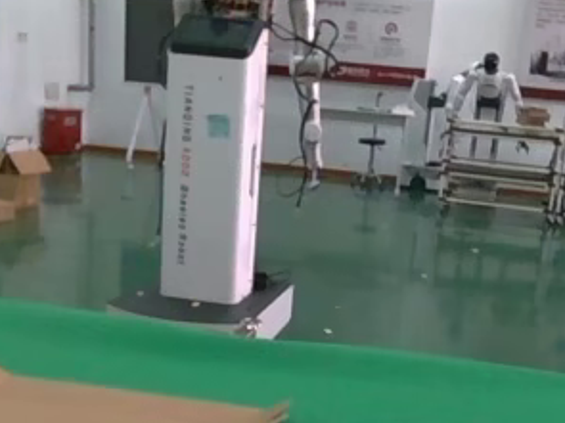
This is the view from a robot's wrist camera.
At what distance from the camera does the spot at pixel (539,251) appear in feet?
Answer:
16.3
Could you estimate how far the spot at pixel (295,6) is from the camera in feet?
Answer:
9.1
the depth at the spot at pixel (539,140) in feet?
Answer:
19.2
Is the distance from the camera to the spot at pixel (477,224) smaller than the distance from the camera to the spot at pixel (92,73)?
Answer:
yes
